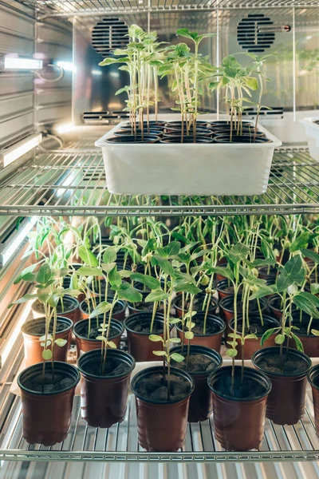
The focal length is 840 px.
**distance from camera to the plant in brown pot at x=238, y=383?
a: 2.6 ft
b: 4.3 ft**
b

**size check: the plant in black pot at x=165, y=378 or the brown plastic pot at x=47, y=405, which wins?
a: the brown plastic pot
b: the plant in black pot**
b

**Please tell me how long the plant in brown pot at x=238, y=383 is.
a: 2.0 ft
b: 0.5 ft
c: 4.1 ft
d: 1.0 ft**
d

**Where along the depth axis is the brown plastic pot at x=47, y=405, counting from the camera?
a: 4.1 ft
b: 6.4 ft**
a

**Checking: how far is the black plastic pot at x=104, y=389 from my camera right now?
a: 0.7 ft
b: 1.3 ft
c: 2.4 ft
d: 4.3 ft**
d

